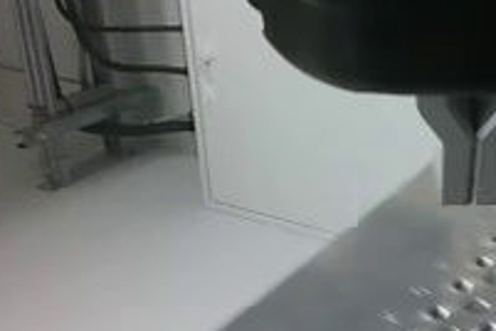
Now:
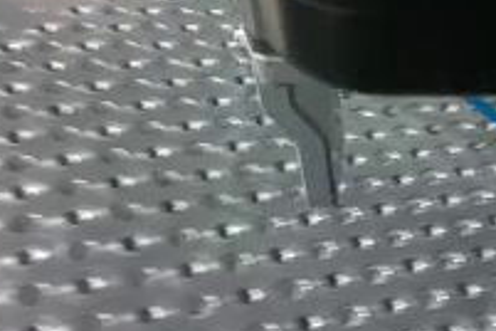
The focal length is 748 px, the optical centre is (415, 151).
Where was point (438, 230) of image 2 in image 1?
out of view
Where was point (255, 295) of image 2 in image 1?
out of view
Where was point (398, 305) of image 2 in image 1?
out of view
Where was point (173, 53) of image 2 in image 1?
out of view
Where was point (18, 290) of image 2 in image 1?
out of view
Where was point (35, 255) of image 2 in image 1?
out of view
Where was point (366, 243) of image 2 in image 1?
out of view
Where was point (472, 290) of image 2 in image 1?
out of view
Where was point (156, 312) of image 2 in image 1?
out of view
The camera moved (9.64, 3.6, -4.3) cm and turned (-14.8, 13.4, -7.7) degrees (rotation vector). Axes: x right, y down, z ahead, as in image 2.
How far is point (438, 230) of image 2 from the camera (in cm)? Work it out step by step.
In image 1: out of view, so can't triangulate
Depth ≈ 27.2 cm
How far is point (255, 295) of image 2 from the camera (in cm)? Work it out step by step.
In image 1: out of view, so can't triangulate
Depth ≈ 22.6 cm
